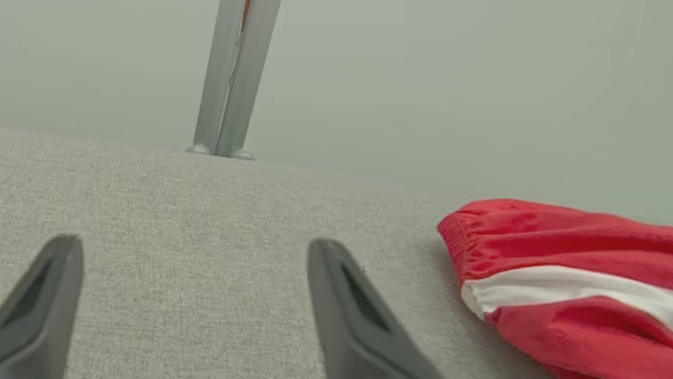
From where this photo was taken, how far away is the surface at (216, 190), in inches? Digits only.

15.4

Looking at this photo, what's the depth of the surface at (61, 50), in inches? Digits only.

25.9

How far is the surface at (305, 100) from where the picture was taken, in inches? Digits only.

31.7

